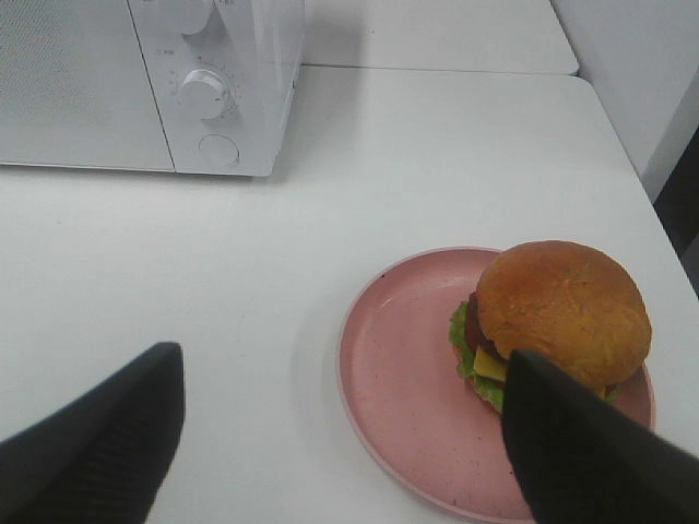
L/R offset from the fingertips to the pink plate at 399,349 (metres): right: 0.04
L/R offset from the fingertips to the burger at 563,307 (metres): right: 0.12
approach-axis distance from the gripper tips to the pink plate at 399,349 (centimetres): 24
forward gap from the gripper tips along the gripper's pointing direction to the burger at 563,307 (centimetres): 17
